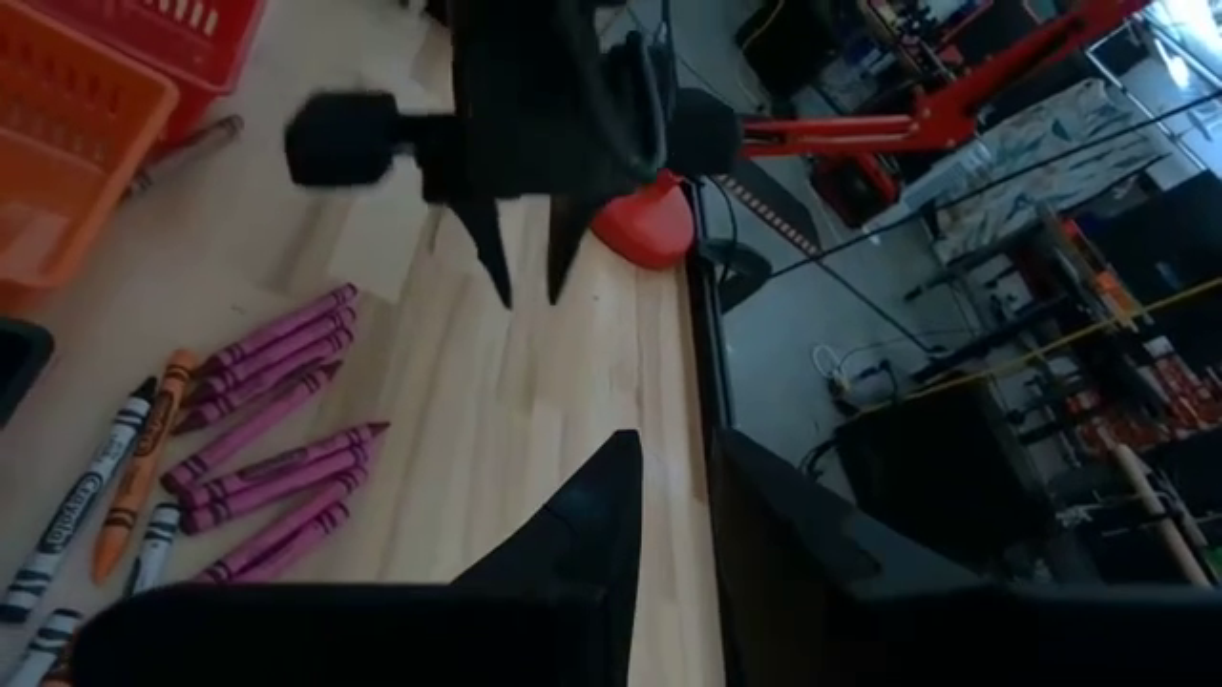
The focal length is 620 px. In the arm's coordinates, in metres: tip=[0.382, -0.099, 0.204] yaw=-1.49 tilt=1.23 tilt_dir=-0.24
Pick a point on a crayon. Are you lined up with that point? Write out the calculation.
Crayon: at (134, 489)
Going straight down, the gripper lands at: (268, 683)
Error right in the picture ≈ -0.068 m
Error up in the picture ≈ 0.051 m
Picture right, in the arm's axes = (cos(yaw), sin(yaw)) = (cos(-1.49), sin(-1.49)) = (0.081, -0.997)
Picture up, in the arm's axes = (-sin(yaw), cos(yaw)) = (0.997, 0.081)
Move = error right × picture right + error up × picture up = -0.068 × (0.081, -0.997) + 0.051 × (0.997, 0.081) = (0.045, 0.072) m
New position = tip + move = (0.382, -0.099) + (0.045, 0.072) = (0.427, -0.027) m
Length of the move = √(0.045² + 0.072²) = 0.085 m
Lined up (within 0.02 m)? 0.085 ≥ 0.02, so no
